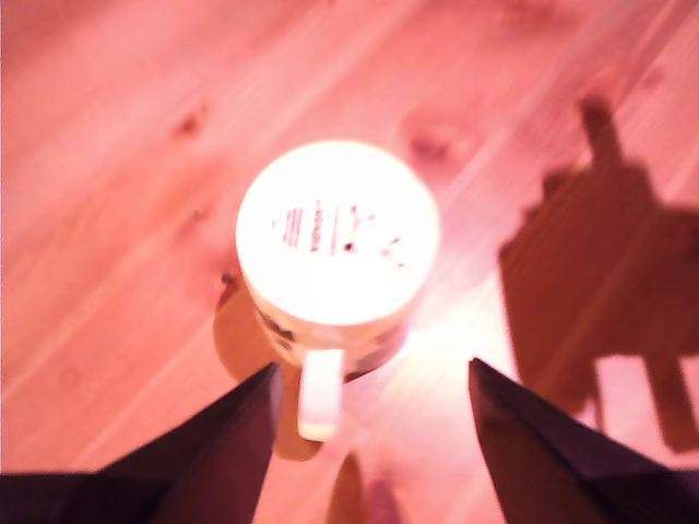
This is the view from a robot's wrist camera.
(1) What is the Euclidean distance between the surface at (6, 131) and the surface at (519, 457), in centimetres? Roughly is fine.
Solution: My estimate is 29 centimetres.
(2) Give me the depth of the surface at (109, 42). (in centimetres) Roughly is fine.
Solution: The depth is 27 centimetres.
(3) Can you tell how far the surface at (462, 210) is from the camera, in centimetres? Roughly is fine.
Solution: Roughly 25 centimetres.
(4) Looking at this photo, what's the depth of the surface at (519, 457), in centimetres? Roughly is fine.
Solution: Around 10 centimetres.
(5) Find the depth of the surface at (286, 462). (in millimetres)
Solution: The camera is 209 millimetres from the surface at (286, 462).
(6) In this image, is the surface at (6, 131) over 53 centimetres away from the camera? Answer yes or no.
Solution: no
